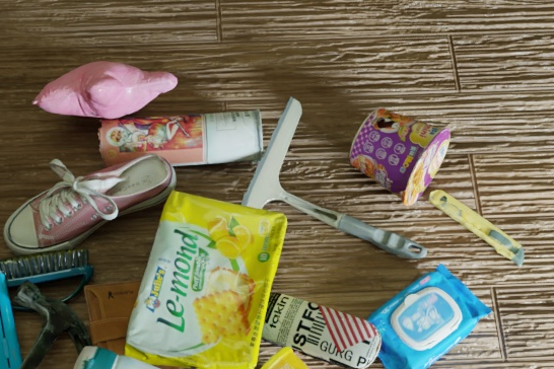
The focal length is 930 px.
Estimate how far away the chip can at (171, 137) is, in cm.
124.8
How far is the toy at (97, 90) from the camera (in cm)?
123.4
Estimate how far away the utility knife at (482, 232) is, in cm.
123.1
